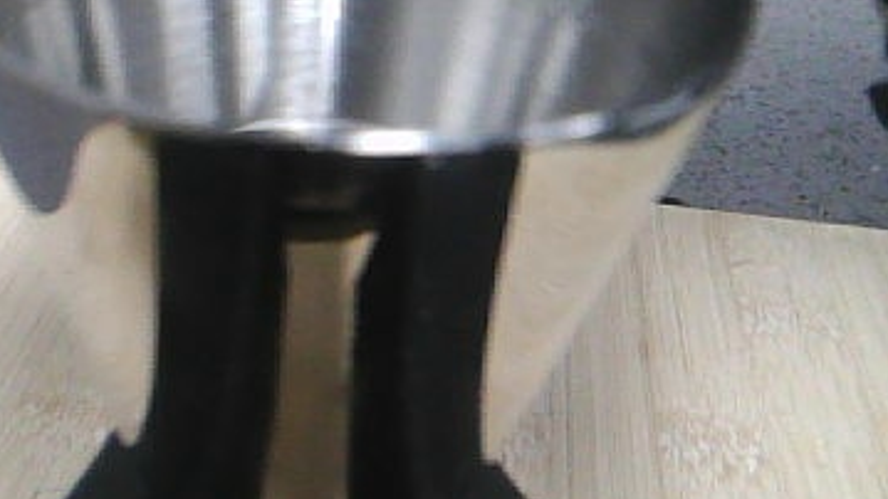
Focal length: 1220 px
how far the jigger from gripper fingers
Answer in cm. The gap between the jaw tips and the jigger is about 4.3 centimeters.
